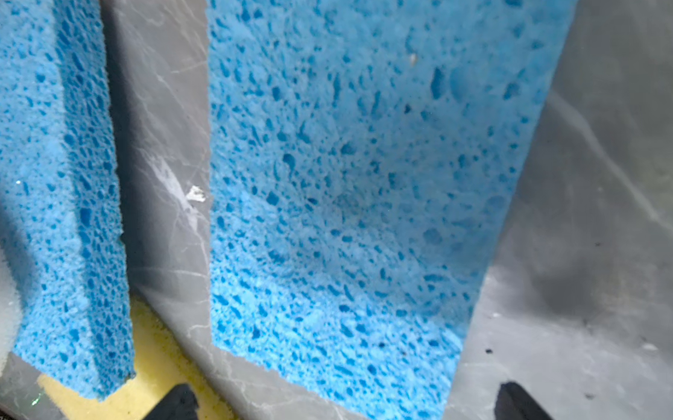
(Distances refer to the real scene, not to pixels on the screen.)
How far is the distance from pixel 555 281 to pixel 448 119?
0.053 m

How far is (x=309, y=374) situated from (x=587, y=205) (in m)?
0.090

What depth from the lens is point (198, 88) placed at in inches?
4.79

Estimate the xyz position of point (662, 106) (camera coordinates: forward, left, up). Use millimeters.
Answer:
(81, -67, 20)

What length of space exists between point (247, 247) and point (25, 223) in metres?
0.080

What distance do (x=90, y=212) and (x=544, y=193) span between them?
12.8 centimetres

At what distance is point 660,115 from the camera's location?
0.267 feet

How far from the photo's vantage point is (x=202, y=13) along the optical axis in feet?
0.364

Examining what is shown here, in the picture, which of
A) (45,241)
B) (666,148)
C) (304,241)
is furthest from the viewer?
(45,241)

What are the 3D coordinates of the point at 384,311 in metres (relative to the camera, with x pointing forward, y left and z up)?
(0.109, -0.013, -0.025)

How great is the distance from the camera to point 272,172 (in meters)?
0.104

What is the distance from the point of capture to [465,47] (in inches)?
2.97

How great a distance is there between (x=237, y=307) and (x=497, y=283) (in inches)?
3.02

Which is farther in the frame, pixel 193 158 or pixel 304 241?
pixel 193 158

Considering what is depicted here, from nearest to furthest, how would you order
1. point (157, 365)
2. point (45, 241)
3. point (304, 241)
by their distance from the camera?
point (304, 241) → point (45, 241) → point (157, 365)

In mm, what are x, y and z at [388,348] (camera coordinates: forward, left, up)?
(114, -14, -35)

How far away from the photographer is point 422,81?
81 mm

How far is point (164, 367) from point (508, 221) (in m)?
0.141

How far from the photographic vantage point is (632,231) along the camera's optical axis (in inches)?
3.65

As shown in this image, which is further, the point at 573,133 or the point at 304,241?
the point at 304,241

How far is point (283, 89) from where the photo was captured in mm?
94

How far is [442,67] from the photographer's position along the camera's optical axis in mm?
79
